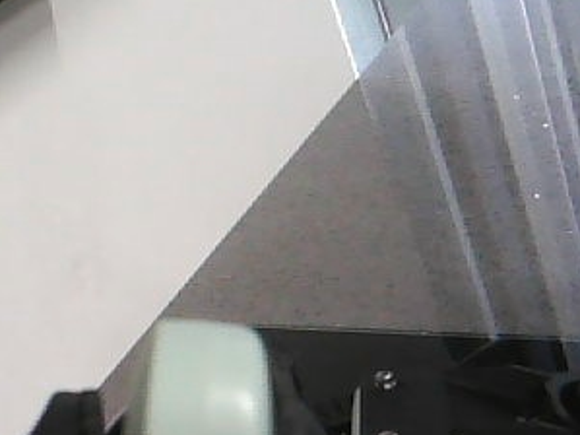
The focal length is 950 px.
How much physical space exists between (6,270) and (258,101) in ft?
1.18

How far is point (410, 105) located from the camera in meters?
1.05

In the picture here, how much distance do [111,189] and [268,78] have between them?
0.26 meters

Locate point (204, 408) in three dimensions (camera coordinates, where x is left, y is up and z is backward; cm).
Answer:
(0.9, -2.1, -10.2)

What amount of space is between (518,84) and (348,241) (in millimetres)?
286

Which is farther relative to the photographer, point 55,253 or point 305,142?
point 305,142

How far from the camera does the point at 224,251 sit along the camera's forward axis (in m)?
0.89

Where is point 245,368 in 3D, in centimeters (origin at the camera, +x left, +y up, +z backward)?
(0.5, -1.7, -10.8)

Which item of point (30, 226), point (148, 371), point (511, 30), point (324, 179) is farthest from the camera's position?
point (511, 30)

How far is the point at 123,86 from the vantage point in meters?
0.78

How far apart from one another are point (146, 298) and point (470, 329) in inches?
10.81

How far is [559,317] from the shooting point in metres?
0.66

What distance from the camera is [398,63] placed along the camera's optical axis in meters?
1.17

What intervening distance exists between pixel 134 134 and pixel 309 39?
30.5cm

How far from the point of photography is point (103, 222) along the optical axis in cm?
75.7

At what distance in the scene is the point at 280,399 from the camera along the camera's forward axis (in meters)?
0.11

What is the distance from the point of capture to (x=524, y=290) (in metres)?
0.70

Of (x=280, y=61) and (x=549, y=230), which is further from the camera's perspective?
(x=280, y=61)

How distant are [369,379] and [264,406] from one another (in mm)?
221

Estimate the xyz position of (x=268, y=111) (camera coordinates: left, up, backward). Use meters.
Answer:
(0.022, 0.106, -0.960)

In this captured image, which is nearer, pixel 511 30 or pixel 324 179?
pixel 324 179

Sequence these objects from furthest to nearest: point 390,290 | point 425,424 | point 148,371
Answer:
point 390,290 > point 425,424 > point 148,371

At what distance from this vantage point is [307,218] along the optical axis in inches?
35.64
